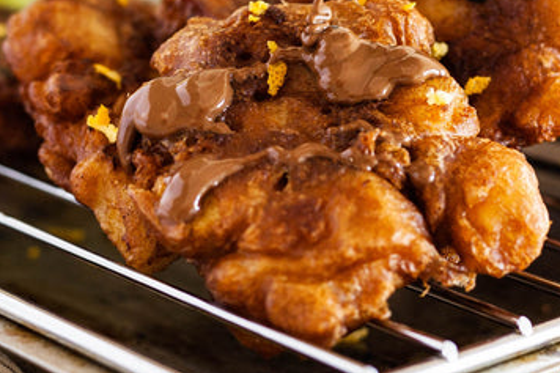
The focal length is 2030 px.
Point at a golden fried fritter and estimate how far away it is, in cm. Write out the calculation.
Position in the image: (296, 161)
Edges: (32, 109), (541, 208)
Size in the image = sqrt((541 - 32)^2 + (208 - 109)^2) = 519 px
Real size ≈ 11.0 cm
Depth = focal length * real size / size in the image = 2030 * 11.0 / 519 = 43.0 cm
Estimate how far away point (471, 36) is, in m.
0.49
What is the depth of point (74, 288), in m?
0.50
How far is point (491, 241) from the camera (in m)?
0.42
